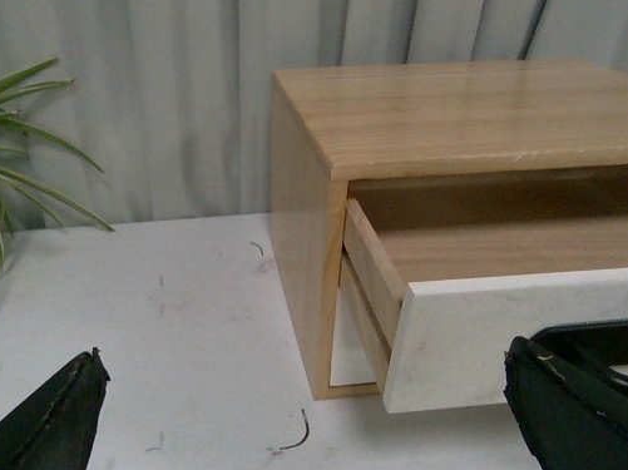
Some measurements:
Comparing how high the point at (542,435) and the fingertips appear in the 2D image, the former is lower.
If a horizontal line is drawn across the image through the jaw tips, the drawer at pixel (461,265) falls above it.
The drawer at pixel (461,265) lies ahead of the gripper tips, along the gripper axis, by 0.232 meters.
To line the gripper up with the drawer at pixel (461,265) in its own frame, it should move 0.152 meters right and 0.132 meters down.
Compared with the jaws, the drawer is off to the right.
